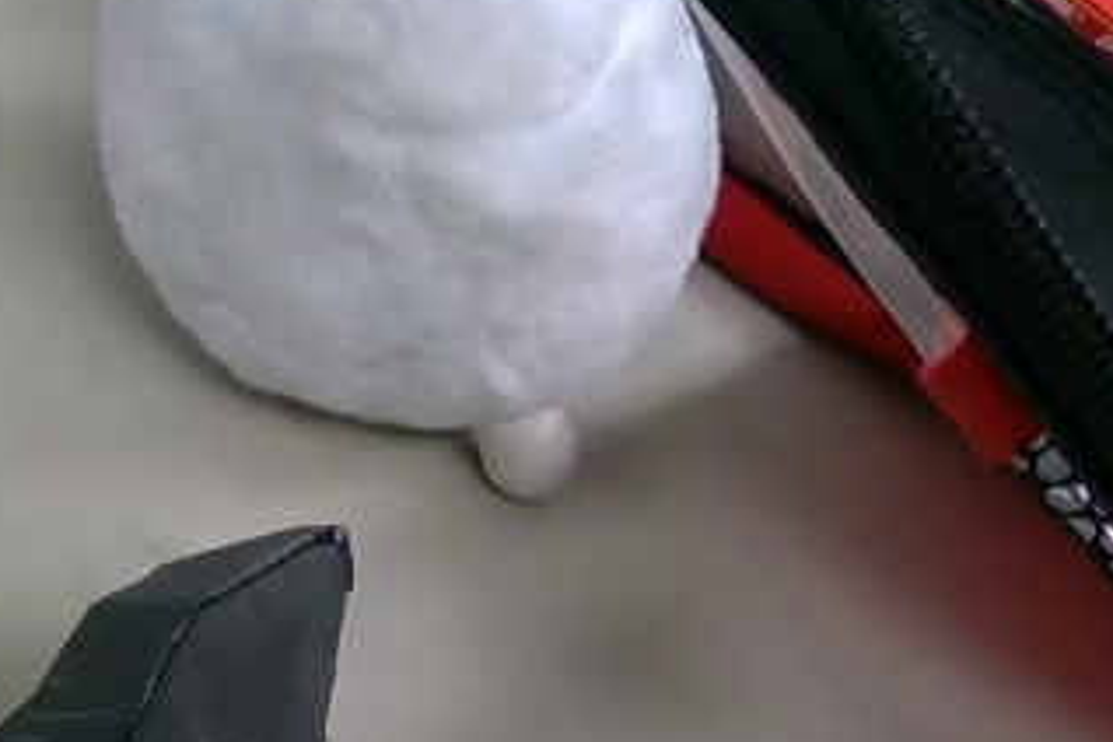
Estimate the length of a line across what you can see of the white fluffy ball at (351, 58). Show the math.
True size ≈ 6.2 cm
Edges: (101, 16), (715, 121)
Size in pixels = √((715 − 101)² + (121 − 16)²) = 623 px
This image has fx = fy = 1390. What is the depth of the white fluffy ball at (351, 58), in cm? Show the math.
Depth = focal length × true size / size in pixels = 1390 × 6.2 / 623 = 13.8 cm
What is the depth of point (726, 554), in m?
0.17
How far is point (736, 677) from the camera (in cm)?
15.3
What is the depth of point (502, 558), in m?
0.15
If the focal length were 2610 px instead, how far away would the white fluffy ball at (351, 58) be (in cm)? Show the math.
Depth = focal length × true size / size in pixels = 2610 × 6.2 / 623 = 26.0 cm
